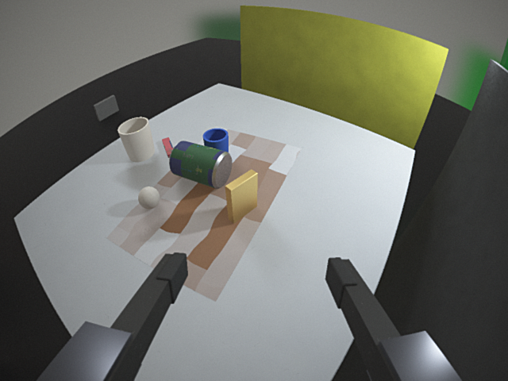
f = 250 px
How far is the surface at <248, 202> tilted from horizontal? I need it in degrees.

90°.

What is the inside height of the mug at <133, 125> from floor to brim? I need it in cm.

7.9 cm.

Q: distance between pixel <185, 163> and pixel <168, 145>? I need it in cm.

16.1 cm.

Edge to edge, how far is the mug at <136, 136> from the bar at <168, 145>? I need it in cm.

2.4 cm.

